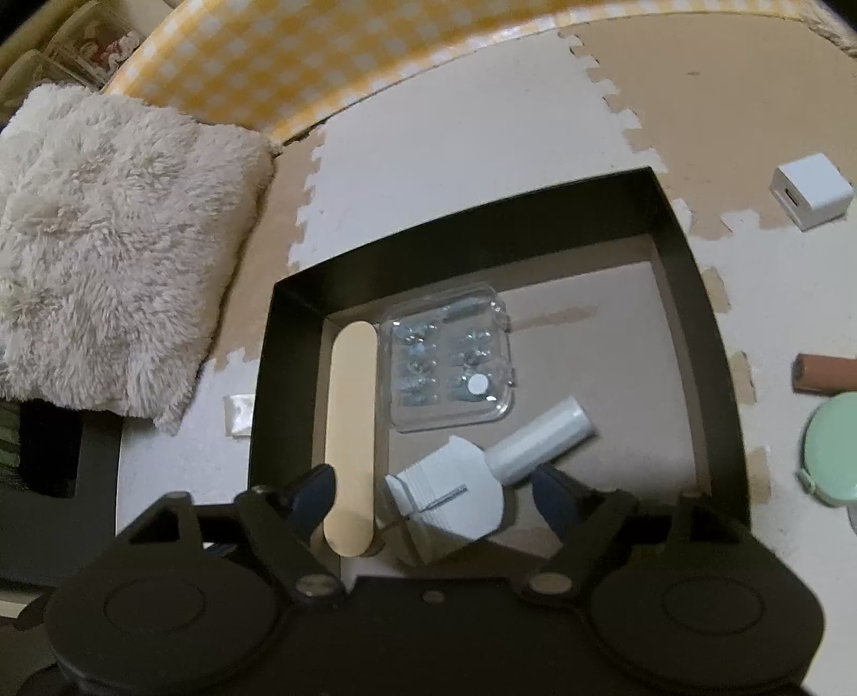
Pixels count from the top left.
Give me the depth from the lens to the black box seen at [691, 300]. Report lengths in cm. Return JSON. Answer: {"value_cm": 12.3}
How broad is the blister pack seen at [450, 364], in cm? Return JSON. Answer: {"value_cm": 7.3}
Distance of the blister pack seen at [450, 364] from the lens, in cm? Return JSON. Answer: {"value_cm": 21.5}
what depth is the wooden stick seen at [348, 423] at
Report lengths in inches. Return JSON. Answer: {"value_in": 8.5}
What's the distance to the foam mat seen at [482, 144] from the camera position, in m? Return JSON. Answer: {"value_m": 0.265}
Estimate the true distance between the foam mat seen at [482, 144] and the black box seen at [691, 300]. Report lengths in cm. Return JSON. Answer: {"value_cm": 21.1}
